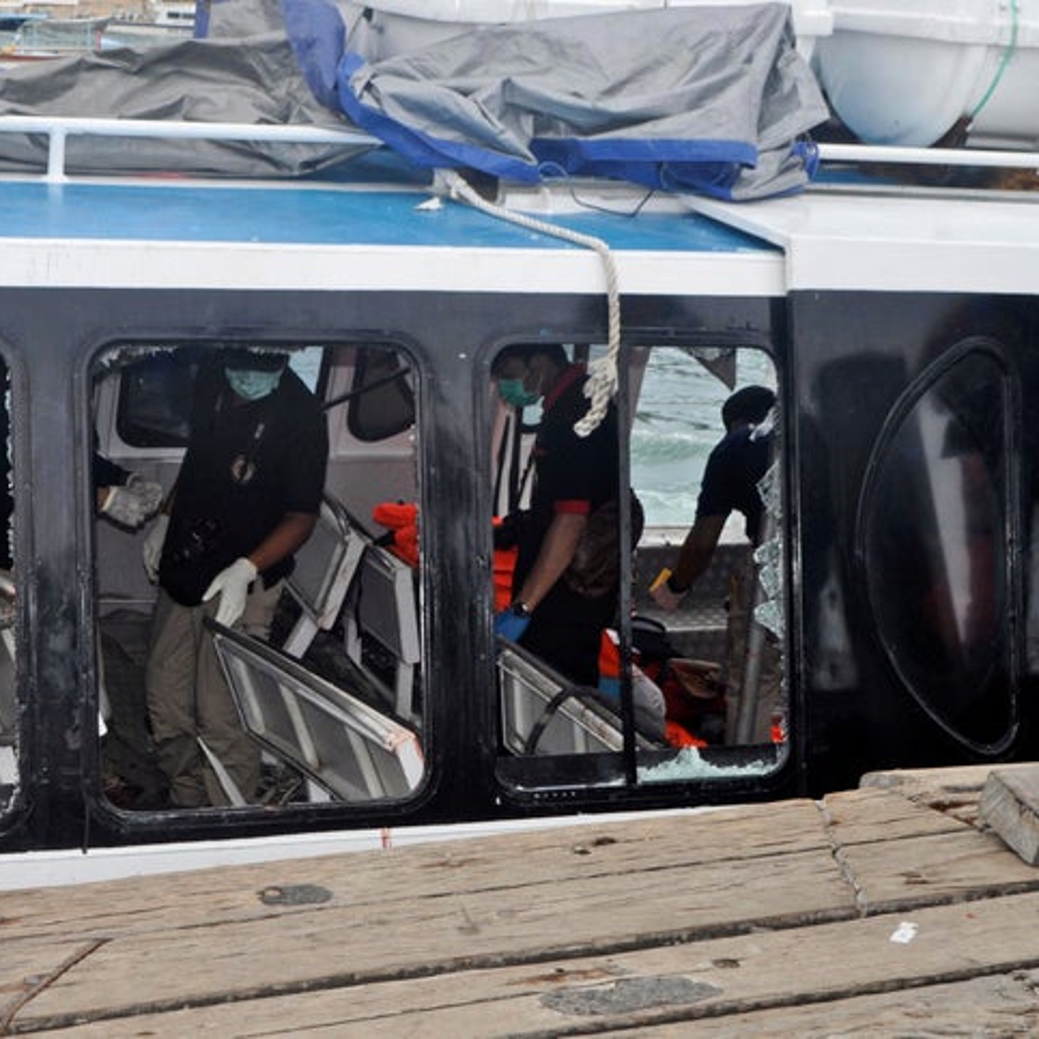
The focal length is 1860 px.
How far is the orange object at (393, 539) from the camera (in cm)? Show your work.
Opposite edges: (408, 502), (408, 567)
Physical size ~ 23.5 cm
Size in pixels = 567 - 502 = 65 px
Depth = focal length * physical size / size in pixels = 1860 * 23.5 / 65 = 672.5 cm
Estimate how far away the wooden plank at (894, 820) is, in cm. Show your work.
Opposite edges: (833, 838), (968, 824)
Physical size ~ 23.4 cm
Size in pixels = sqrt((968 - 833)**2 + (838 - 824)**2) = 136 px
Depth = focal length * physical size / size in pixels = 1860 * 23.4 / 136 = 320.0 cm
